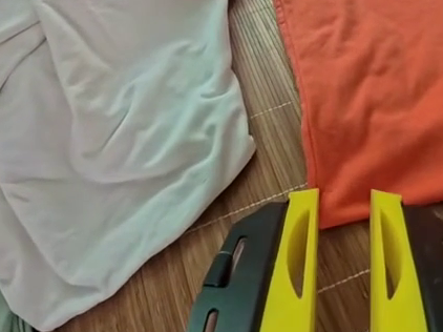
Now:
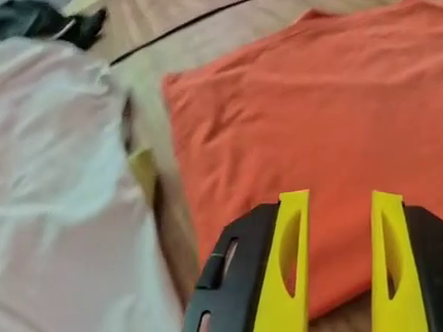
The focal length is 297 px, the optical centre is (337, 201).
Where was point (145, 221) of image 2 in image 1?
out of view
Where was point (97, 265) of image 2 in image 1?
[163, 10]
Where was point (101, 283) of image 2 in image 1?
[161, 25]
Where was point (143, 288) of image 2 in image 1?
[199, 36]
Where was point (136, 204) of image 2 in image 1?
out of view
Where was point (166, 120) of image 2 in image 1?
out of view
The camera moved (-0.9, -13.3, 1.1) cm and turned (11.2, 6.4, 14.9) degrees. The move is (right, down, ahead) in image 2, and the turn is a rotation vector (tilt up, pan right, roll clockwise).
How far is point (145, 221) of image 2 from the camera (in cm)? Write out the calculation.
Match in image 1: out of view, so can't triangulate
Depth ~ 23.8 cm
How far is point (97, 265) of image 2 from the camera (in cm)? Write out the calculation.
Match in image 1: (163, 10)
Lens distortion: too large to triangulate
Depth ~ 19.6 cm
